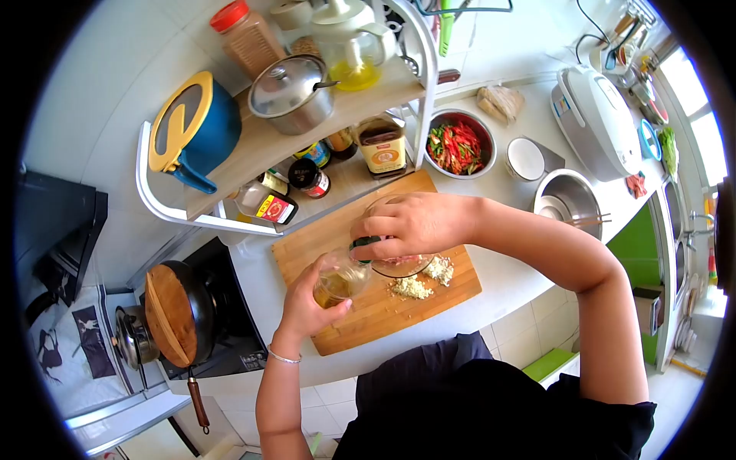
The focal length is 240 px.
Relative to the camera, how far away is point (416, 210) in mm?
246

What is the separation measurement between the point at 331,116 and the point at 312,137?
0.04 metres

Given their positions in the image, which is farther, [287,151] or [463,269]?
[463,269]

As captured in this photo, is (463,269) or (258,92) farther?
(463,269)

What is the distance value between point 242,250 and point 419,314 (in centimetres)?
44.5

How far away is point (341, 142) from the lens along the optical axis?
1.543 ft

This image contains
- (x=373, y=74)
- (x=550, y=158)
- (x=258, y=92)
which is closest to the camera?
(x=258, y=92)

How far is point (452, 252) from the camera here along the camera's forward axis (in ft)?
1.70

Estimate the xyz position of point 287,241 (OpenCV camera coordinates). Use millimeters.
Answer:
(-217, 15, 557)

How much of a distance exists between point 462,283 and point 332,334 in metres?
0.33

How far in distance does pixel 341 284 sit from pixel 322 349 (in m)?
0.32

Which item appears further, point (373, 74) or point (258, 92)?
point (373, 74)

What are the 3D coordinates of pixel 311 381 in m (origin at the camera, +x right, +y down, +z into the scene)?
(-0.176, 0.404, 0.543)

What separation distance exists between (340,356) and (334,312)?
0.28 m

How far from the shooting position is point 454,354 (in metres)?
0.38

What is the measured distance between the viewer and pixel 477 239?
0.26 m

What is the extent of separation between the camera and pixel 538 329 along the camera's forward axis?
46.45 inches

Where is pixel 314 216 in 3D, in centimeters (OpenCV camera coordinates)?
(-14.6, -4.6, 55.6)

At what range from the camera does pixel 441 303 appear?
51.5cm

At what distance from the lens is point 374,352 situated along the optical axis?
1.711 feet

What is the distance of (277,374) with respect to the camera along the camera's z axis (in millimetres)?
296

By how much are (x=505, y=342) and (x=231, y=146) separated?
61.58 inches

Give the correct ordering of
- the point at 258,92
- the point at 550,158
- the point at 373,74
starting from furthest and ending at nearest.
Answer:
the point at 550,158, the point at 373,74, the point at 258,92
